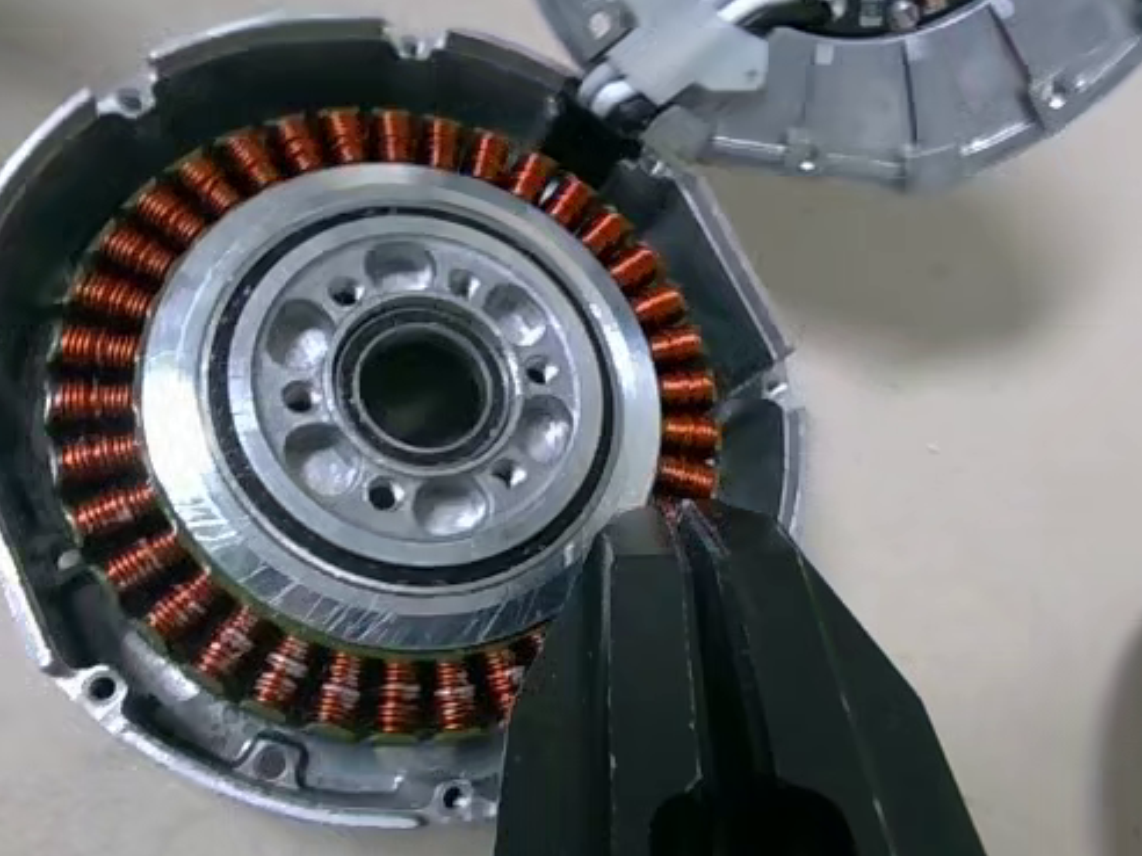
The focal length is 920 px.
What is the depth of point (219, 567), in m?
0.098
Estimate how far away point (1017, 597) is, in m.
0.165
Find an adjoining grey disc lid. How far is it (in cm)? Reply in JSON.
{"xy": [915, 110], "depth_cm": 11.8}
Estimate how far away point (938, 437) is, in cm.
16.7
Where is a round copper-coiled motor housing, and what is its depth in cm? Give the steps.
Pixel: (333, 325)
Endpoints: (54, 677), (612, 132)
Size in the image = √((612 − 54)² + (677 − 132)²) = 780 px
Physical size ≈ 9.2 cm
Distance from the camera = focal length × physical size ÷ size in the image = 920 × 9.2 ÷ 780 = 10.9 cm
